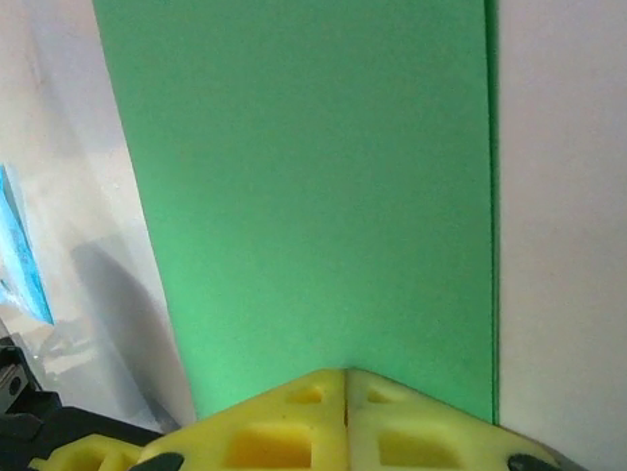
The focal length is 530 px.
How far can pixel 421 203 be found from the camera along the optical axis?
6.9 cm

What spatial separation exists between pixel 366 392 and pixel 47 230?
21.3 centimetres

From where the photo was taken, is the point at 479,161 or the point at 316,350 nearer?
the point at 479,161

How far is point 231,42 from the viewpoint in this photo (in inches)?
3.53

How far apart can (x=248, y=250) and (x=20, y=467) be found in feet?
0.337

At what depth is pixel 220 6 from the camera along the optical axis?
89 millimetres

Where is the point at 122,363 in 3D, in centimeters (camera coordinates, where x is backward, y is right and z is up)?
(-21.8, -7.6, -5.1)

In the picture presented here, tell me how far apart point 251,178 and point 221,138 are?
0.036 ft

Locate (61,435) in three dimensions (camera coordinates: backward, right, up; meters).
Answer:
(-0.165, -0.075, -0.059)

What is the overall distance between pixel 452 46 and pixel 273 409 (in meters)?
0.054

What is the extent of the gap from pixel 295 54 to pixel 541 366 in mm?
55

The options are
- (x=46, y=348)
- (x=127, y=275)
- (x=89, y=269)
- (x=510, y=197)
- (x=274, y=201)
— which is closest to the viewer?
(x=510, y=197)

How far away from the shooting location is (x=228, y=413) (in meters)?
0.076

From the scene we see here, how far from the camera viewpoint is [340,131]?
76 millimetres

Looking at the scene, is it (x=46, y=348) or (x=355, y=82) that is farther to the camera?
(x=46, y=348)

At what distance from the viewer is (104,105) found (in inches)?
5.90

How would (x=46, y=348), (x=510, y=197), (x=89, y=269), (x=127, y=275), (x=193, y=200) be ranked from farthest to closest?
1. (x=46, y=348)
2. (x=89, y=269)
3. (x=127, y=275)
4. (x=193, y=200)
5. (x=510, y=197)

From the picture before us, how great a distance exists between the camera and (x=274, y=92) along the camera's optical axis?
3.33 inches

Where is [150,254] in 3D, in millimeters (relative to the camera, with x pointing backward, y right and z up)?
(-156, -47, -5)

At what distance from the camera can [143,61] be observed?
117 mm

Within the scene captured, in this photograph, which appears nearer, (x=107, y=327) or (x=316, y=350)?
(x=316, y=350)

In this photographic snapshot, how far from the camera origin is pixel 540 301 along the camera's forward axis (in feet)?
0.200

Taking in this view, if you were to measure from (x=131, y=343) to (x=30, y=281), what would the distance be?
14.5 cm
